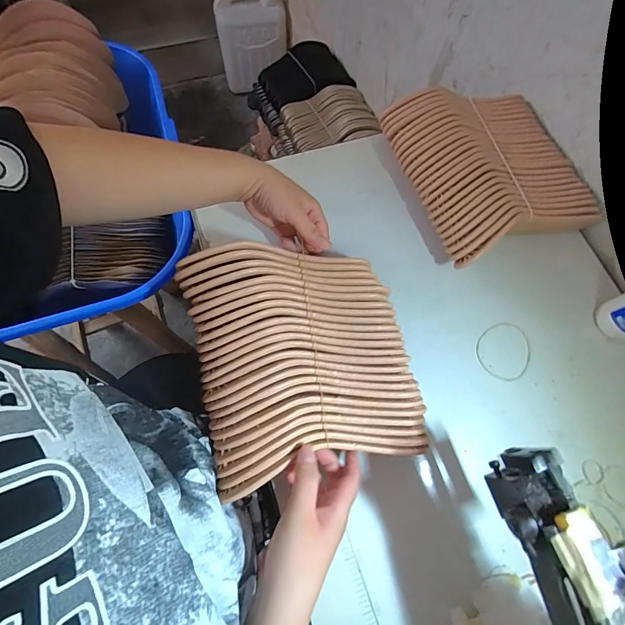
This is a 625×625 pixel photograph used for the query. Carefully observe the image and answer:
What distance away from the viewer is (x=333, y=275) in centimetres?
42.7

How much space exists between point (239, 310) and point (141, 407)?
0.437ft

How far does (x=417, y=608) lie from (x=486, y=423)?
208 mm

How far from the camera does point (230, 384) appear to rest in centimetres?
37.5

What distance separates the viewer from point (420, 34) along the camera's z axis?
2.306 ft

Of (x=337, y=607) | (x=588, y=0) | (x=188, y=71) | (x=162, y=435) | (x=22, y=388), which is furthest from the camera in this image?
(x=188, y=71)

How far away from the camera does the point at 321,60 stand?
1.033 metres

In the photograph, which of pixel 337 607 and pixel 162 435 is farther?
pixel 337 607

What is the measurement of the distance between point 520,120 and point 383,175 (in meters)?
0.201

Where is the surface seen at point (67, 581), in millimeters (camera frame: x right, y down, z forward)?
(-119, 131, 175)

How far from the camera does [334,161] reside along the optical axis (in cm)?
54.4

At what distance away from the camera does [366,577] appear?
37.6 centimetres

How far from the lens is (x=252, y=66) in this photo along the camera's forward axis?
4.824 feet

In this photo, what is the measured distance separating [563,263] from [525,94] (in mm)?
260

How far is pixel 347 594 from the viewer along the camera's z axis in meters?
0.371

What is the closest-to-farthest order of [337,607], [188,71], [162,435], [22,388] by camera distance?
[22,388], [162,435], [337,607], [188,71]

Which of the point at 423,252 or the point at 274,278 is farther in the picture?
the point at 423,252

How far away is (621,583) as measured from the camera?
221mm

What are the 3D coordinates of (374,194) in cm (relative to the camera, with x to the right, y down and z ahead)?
(9.1, -17.5, 53.5)

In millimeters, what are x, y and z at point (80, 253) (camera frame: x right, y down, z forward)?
(-351, -89, 546)

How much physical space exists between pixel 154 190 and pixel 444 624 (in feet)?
1.718

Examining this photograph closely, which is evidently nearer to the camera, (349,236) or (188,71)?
(349,236)

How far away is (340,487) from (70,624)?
22.4cm
